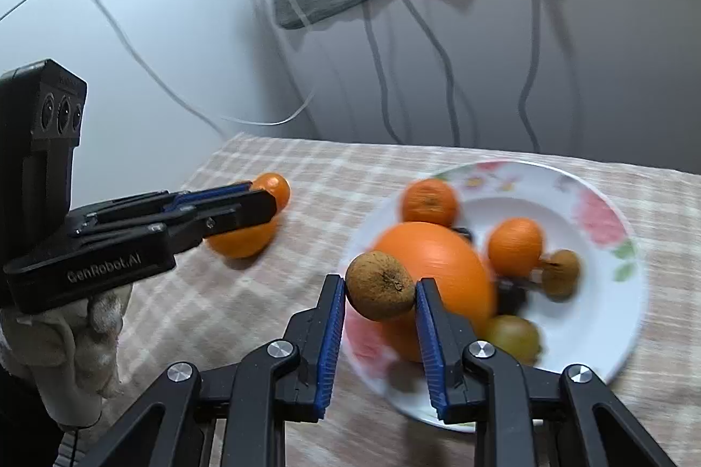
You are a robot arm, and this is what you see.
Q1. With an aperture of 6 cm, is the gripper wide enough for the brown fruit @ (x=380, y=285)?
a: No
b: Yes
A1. b: Yes

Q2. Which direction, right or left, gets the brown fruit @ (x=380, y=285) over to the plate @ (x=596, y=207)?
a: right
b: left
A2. a: right

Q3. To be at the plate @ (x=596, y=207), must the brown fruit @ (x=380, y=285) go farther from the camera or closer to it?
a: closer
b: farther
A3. b: farther

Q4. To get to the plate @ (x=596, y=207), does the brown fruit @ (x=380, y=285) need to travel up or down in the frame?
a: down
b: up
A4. b: up

